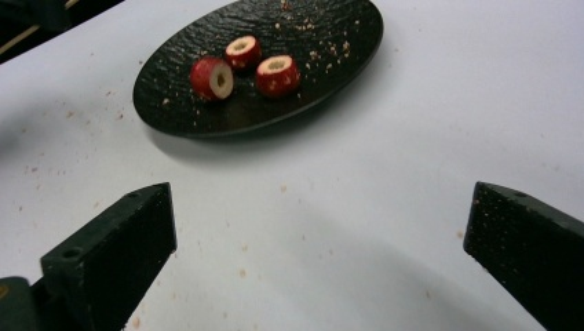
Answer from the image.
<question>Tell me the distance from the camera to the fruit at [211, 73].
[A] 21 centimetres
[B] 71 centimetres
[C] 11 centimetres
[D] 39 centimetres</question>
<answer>A</answer>
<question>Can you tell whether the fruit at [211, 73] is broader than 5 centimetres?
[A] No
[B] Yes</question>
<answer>A</answer>
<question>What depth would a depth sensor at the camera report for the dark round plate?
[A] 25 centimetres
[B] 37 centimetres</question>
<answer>A</answer>
